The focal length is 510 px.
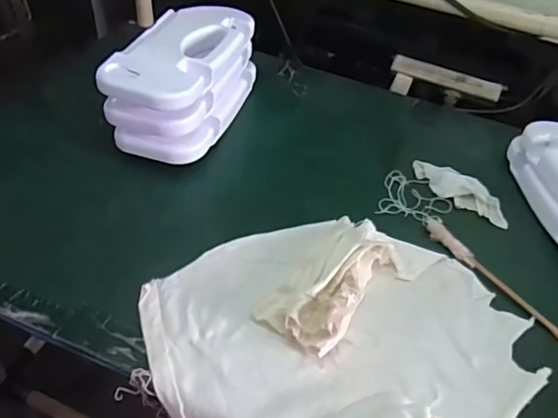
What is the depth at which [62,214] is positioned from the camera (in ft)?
1.919

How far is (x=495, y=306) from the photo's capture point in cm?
55.8

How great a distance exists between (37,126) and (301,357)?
0.522 m

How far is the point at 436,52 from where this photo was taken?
4.151 ft

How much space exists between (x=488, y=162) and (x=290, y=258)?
33.7cm

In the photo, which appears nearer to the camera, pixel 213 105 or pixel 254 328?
pixel 254 328

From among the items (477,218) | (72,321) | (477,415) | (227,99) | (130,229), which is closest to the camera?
(477,415)

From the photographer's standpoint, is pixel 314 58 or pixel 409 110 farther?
pixel 314 58

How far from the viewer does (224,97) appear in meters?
0.718

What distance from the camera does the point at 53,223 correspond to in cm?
57.5

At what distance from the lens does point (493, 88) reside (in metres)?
0.876

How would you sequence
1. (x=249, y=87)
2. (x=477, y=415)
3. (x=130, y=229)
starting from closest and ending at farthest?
(x=477, y=415)
(x=130, y=229)
(x=249, y=87)

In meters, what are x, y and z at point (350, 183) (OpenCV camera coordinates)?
(0.096, -0.035, 0.687)

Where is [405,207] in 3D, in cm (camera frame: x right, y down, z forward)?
(16.5, -0.3, 66.5)

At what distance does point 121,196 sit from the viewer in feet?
2.061

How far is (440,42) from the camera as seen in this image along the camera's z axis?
125.5 centimetres

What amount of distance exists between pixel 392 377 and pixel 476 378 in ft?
0.274

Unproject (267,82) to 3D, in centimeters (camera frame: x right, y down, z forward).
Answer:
(-1.8, -20.5, 83.1)

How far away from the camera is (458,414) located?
1.532 feet

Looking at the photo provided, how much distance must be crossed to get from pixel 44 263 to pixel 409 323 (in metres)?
0.389

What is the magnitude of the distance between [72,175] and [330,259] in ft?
1.089

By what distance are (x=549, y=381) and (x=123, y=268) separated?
0.445 meters

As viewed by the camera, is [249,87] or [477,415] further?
[249,87]
